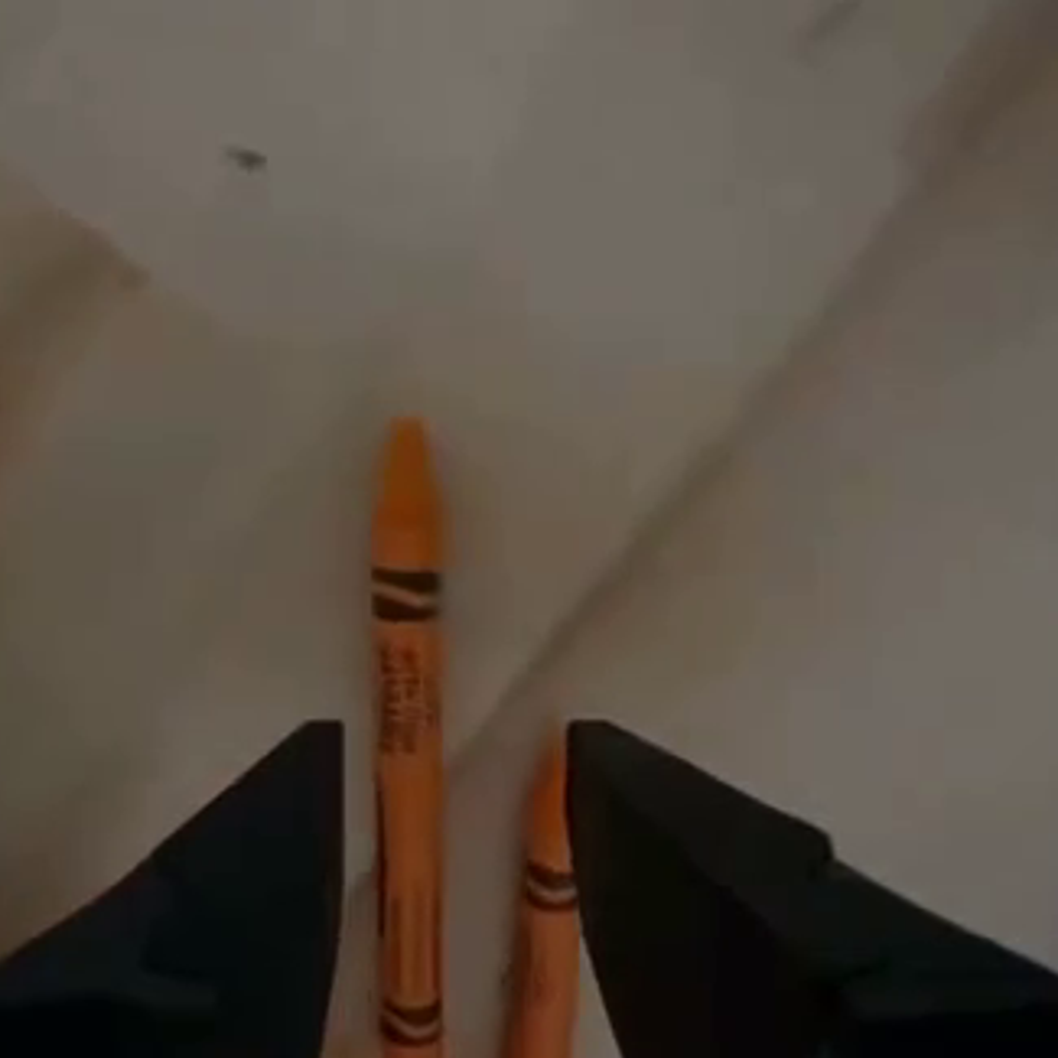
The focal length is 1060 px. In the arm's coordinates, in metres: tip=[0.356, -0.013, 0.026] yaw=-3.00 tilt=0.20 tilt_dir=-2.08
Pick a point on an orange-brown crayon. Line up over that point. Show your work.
Orange-brown crayon: pixel (411, 509)
Going straight down, the gripper lands at: (437, 713)
Offset right in the picture ≈ -0.003 m
Offset up in the picture ≈ 0.026 m
Picture right, in the arm's axes = (cos(yaw), sin(yaw)) = (cos(-3.00), sin(-3.00)) = (-0.990, -0.141)
Picture up, in the arm's axes = (-sin(yaw), cos(yaw)) = (0.141, -0.990)
Move = offset right × picture right + offset up × picture up = -0.003 × (-0.990, -0.141) + 0.026 × (0.141, -0.990) = (0.007, -0.025) m
New position = tip + move = (0.356, -0.013) + (0.007, -0.025) = (0.363, -0.038) m
Length of the move = √(0.007² + (-0.025)²) = 0.026 m
Lined up before the move (within 0.02 m)? 0.026 ≥ 0.02, so no
